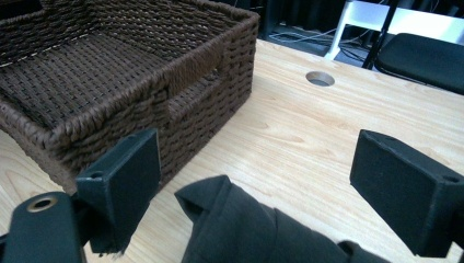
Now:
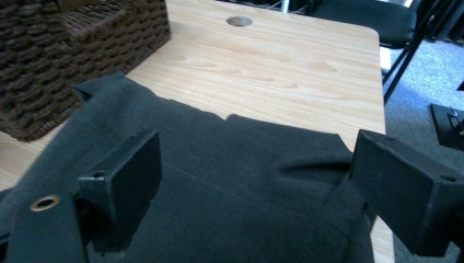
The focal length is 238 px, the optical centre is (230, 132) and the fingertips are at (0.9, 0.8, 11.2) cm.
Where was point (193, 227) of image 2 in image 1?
out of view
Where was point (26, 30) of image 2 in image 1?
[136, 124]
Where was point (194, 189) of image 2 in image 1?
out of view
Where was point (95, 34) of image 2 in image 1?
[191, 111]
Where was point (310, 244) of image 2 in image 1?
out of view
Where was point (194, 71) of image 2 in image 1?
[280, 147]
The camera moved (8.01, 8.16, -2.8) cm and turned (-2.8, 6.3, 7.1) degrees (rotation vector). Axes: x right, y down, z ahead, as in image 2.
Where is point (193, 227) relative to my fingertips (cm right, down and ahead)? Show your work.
Match in image 1: out of view, so can't triangulate
Depth by eye ≈ 15.3 cm
Right of the camera = (x − centre x) × depth / focal length = (193 − 230) × 15.3 / 238 = -2.4 cm
Down from the camera = (y − centre y) × depth / focal length = (227 − 132) × 15.3 / 238 = 6.1 cm
From the fingertips = (right, down, depth) − fingertips = (-2.4, 6.1, 15.3) − (0.9, 0.8, 11.2) = (-3.3, 5.3, 4.1) cm
Would the fingertips close on that exact spot? no
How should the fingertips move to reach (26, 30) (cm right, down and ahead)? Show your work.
Match in image 1: (136, 124)
Lens distortion: small
With the camera's turn undone = (136, 124) rotated by (2.8, -6.3, -7.1) degrees = (103, 126)
Parallax in y = 126 − 30 = 96 px
Pixels from centre = 126 − 132 = -6 px
Depth = (focal length × move down − pixels from centre × move ahead) / parallax = (238 × 8.16 − (-6) × (-2.8)) / 96 = (1942.08 − 16.8) / 96 = 1925.28 / 96 = 20.1 cm
Right of the camera ≈ -17.4 cm
Down from the camera ≈ -8.6 cm
From the fingertips = (right, down, depth) − fingertips = (-17.4, -8.6, 20.1) − (0.9, 0.8, 11.2) = (-18.3, -9.4, 8.9) cm
Would the fingertips close on that exact spot? no
